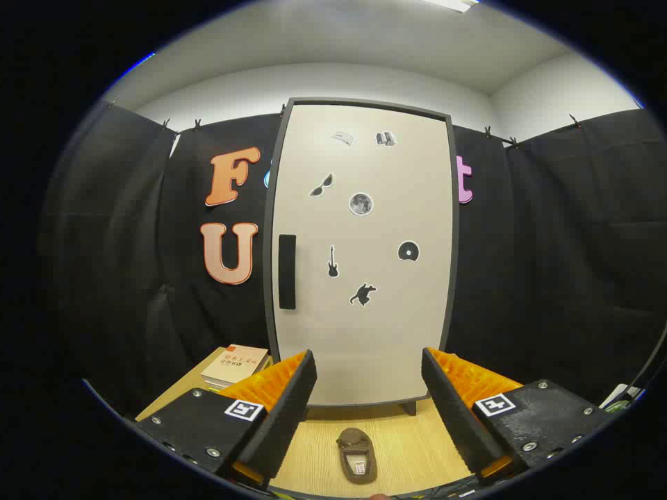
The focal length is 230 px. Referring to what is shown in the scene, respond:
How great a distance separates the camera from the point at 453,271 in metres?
0.407

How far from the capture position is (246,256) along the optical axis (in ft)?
3.093

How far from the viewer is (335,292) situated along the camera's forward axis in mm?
401

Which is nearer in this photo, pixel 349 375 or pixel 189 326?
pixel 349 375

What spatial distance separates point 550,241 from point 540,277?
0.191 meters

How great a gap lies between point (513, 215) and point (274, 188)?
3.609 feet

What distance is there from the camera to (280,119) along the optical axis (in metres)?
0.925

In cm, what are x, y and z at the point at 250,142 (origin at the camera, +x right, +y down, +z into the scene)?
(-41.9, -59.4, 93.3)

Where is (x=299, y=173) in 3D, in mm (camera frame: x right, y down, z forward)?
(-67, -161, 399)

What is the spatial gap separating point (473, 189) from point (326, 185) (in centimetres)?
86.7

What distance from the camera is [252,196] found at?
0.935 metres

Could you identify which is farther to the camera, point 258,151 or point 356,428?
point 258,151

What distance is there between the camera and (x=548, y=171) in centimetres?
60.1

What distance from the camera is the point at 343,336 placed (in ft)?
1.318

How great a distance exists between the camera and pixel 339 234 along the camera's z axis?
400 mm

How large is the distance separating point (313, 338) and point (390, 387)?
0.220m

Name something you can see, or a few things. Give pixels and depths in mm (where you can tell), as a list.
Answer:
- wood-grain table (410,444)
- black vertical handle (287,271): 386 mm
- small brown shoe (358,455)
- desk (324,444)
- door (394,174): 403 mm

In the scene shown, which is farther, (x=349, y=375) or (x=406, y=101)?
(x=406, y=101)
